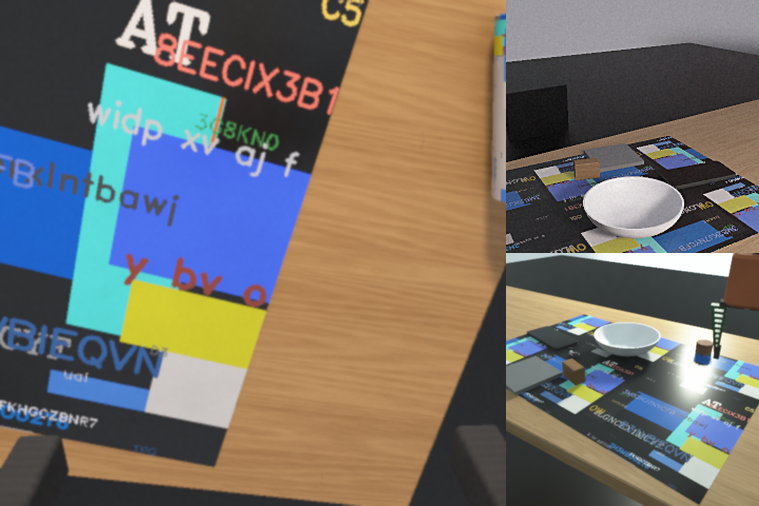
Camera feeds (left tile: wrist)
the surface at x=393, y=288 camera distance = 229 mm
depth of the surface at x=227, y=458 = 268 mm
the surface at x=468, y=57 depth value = 189 mm
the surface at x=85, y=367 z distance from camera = 244 mm
